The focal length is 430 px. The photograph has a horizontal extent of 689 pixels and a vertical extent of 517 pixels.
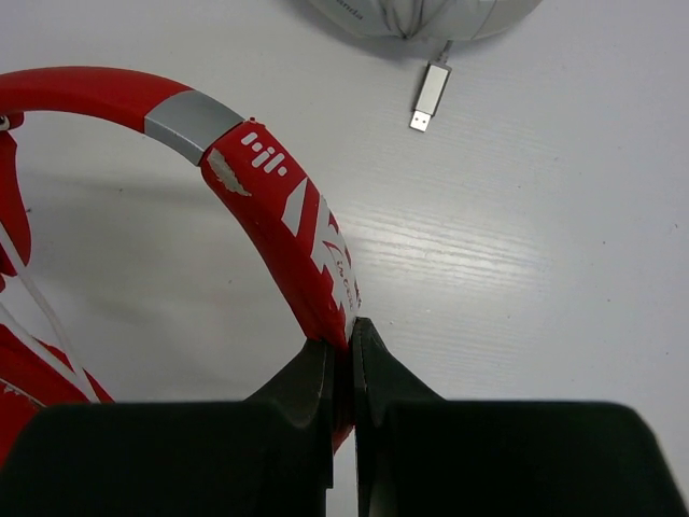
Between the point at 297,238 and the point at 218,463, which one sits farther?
the point at 297,238

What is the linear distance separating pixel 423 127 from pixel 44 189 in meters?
0.28

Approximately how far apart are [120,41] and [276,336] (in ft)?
0.79

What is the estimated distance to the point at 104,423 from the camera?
3.3 centimetres

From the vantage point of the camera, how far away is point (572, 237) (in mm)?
314

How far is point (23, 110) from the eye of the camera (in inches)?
4.06

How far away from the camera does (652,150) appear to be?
1.029ft

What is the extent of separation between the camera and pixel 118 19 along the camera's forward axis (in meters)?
0.30

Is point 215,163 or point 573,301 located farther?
point 573,301

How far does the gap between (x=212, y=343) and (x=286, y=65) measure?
21.0cm

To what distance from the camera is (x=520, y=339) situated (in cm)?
31.6

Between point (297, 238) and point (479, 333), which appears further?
point (479, 333)

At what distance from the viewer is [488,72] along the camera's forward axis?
310 millimetres

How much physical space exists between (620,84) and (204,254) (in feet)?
1.09

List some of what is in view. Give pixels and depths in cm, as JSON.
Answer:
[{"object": "silver plug", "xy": [430, 97], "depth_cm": 30.1}]

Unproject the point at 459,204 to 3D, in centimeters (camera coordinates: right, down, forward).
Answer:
(7.9, -4.4, 31.2)

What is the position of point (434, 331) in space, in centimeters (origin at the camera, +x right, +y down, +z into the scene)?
(6.1, 5.0, 31.4)

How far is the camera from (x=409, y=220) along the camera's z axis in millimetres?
311
